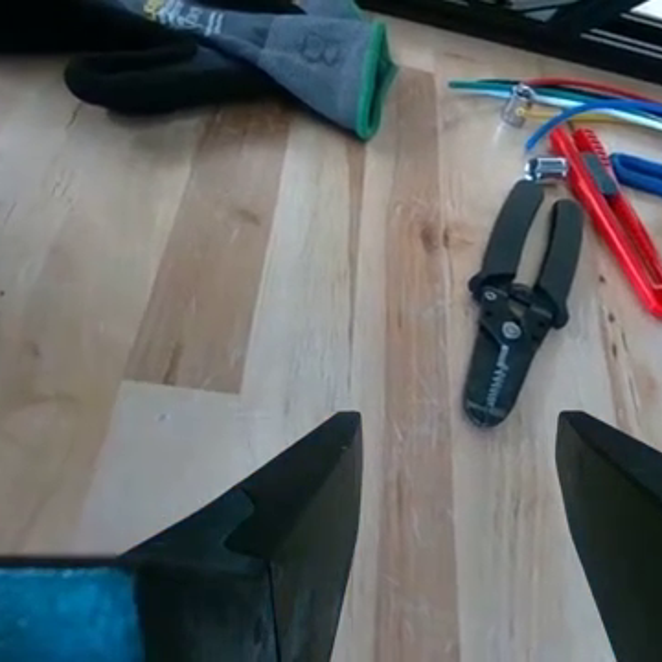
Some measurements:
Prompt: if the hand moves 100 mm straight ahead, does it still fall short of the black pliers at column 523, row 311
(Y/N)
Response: Y

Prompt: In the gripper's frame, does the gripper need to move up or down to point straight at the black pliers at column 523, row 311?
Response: down

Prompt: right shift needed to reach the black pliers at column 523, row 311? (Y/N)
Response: Y

